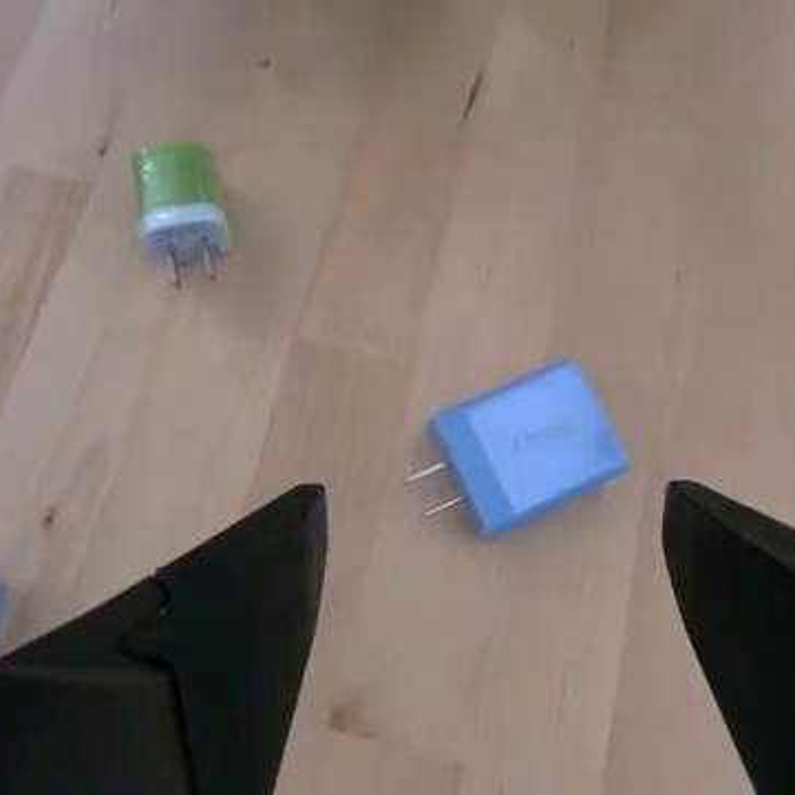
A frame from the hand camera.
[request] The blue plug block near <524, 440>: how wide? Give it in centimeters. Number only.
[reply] 5.5
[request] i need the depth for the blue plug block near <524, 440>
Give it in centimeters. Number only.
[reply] 23.7
